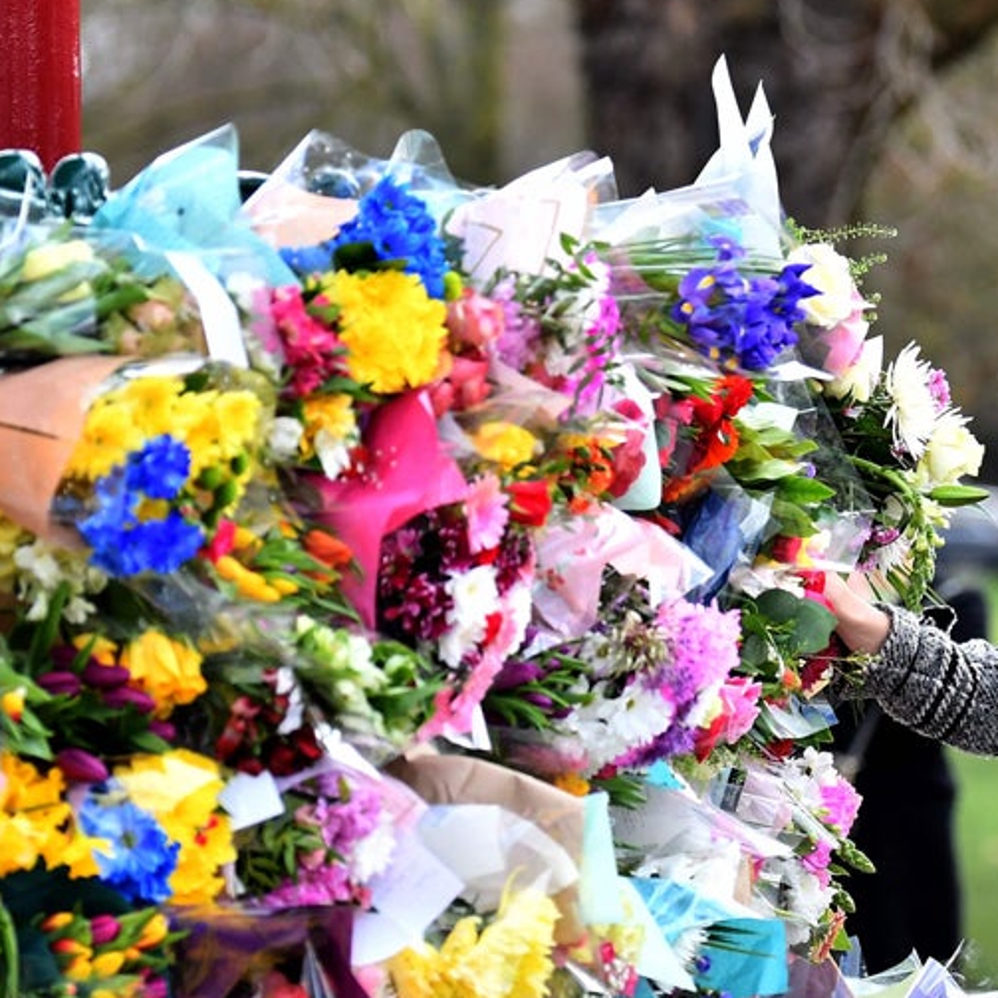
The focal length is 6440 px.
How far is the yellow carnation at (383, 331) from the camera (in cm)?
821.1
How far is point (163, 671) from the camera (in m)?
7.680
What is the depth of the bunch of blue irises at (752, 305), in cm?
972.7
